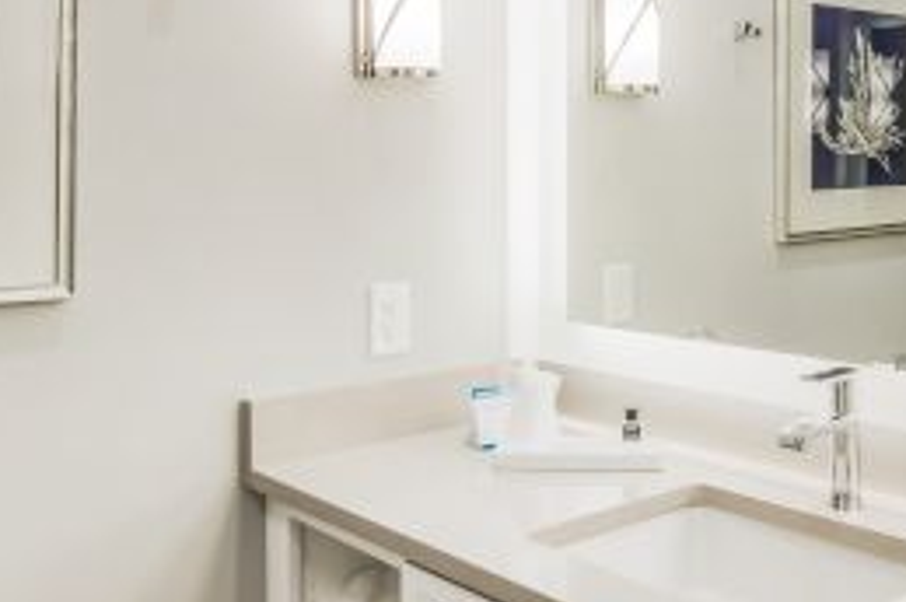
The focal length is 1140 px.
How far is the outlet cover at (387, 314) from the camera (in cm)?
197.0
